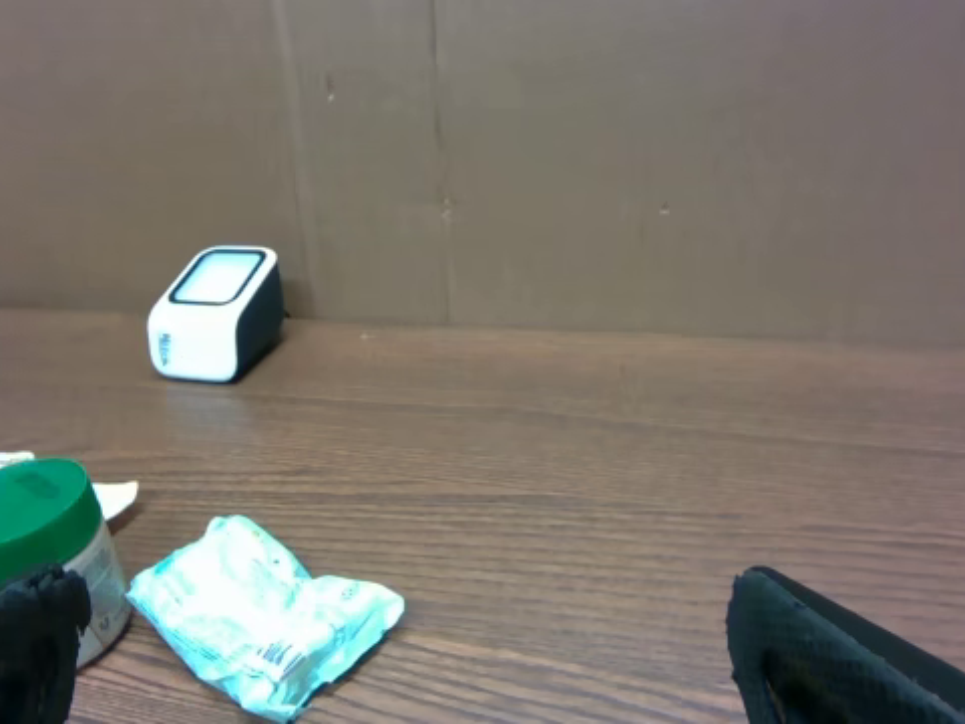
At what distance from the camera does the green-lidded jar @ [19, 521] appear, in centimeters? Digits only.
27.9
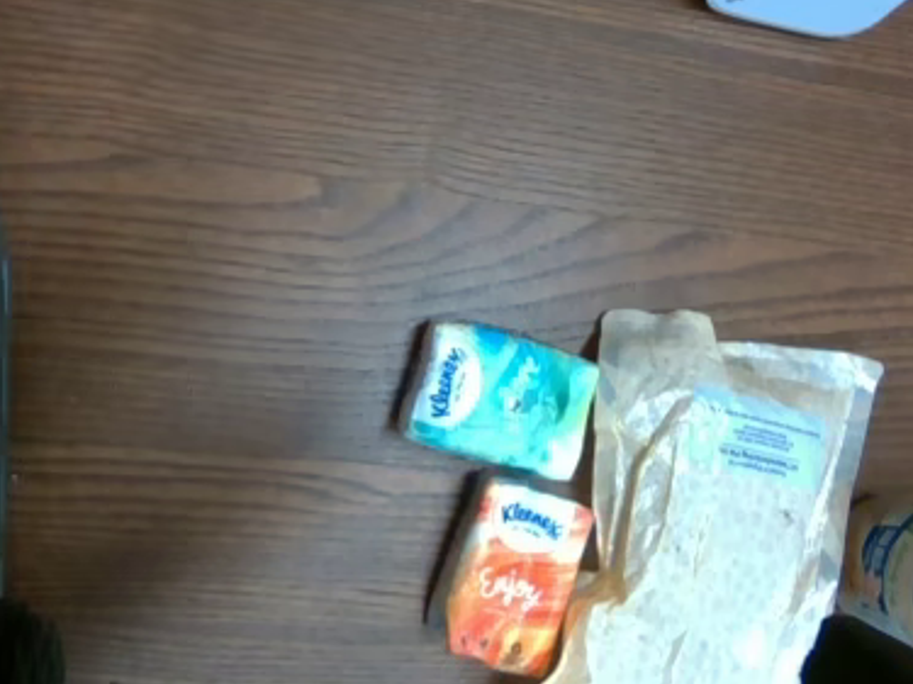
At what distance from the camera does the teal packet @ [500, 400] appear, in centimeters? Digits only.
32.7
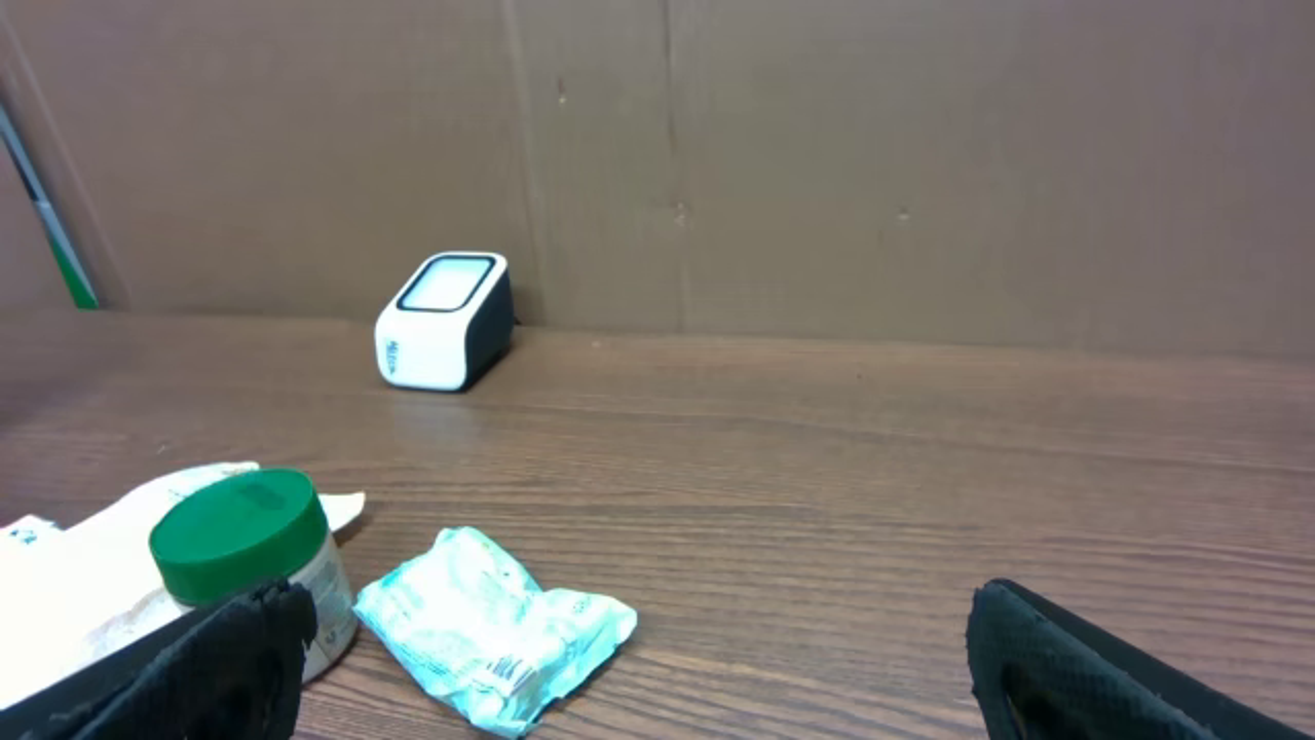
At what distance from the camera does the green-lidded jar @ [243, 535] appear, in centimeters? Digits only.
27.8
